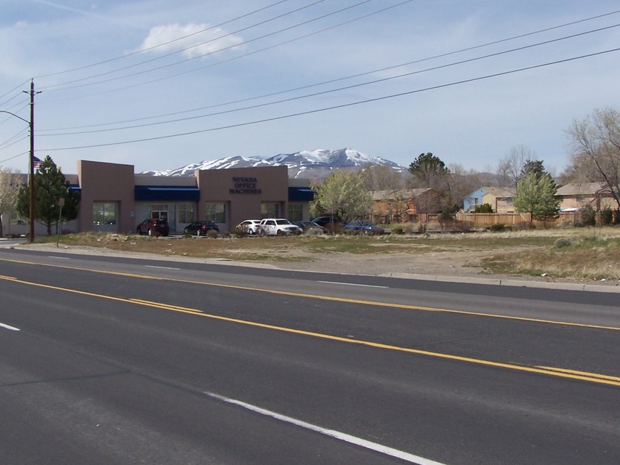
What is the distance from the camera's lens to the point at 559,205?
74.6m

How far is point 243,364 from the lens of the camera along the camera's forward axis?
31.8 feet

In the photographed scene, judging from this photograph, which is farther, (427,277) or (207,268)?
(207,268)

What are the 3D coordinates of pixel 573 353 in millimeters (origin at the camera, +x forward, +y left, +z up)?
(9892, -3552, -1636)

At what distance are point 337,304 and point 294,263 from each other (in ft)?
52.1

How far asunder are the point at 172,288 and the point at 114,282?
2859mm

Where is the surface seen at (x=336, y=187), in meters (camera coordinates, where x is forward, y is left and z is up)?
(73.28, -2.61, 4.51)

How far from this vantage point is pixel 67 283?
22180 millimetres

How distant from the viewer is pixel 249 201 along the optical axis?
7653 centimetres

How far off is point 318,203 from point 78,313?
207 ft

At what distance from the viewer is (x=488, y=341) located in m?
11.0

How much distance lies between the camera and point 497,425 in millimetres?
6643

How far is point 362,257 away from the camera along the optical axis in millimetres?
34422

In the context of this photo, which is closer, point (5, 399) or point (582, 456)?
point (582, 456)

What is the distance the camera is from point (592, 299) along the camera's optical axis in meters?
16.9

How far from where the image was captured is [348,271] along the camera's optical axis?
27.3 meters

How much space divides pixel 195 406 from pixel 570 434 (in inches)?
143

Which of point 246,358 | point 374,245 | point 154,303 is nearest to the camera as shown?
point 246,358

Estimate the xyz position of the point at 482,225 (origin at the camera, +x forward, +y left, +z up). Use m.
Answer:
(73.68, -17.34, 0.68)

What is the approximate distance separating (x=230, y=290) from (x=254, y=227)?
139 ft

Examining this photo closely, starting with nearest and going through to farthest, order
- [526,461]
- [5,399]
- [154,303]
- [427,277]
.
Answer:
[526,461] → [5,399] → [154,303] → [427,277]

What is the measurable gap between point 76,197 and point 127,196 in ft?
18.4

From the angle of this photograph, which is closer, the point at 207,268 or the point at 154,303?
the point at 154,303
